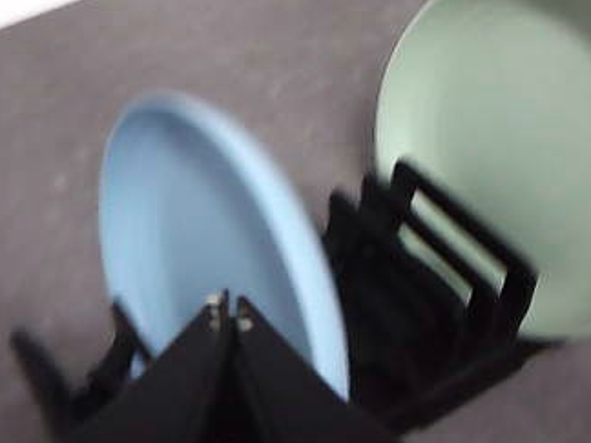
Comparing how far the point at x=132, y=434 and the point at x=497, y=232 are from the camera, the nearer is the point at x=132, y=434.
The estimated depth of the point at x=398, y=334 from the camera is 47.1 centimetres.
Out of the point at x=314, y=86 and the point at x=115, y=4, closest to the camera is the point at x=314, y=86.
